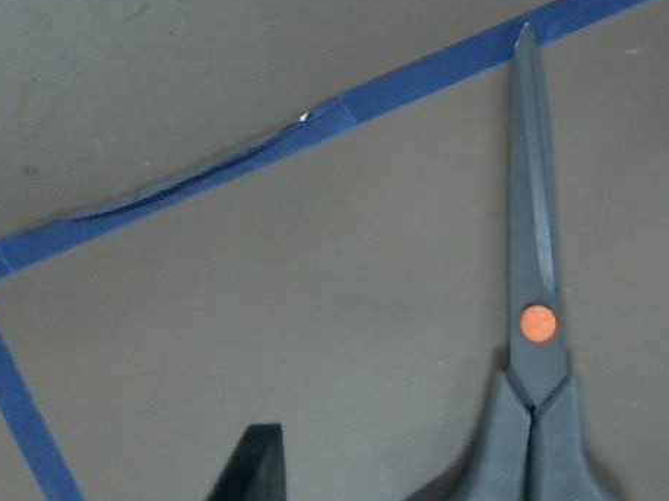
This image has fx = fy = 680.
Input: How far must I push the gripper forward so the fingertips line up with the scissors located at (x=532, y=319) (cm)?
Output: 2.9
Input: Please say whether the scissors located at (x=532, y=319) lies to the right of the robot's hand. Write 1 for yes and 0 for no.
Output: 1
